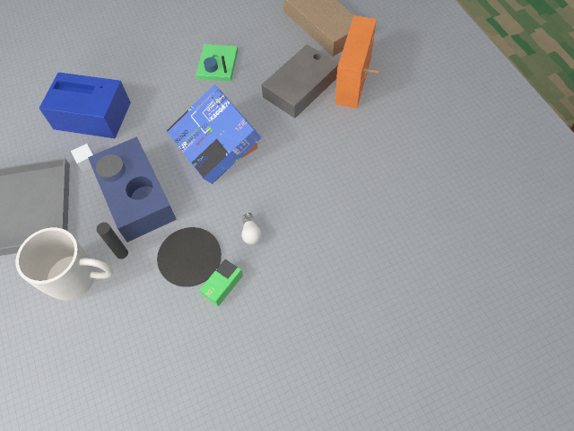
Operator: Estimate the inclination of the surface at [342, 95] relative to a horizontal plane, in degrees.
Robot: 90°
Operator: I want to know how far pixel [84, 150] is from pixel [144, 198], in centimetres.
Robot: 16.4 centimeters
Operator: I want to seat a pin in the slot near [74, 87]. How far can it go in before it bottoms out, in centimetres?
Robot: 1.2 centimeters
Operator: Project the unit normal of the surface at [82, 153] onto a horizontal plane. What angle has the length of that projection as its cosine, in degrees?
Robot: 89°
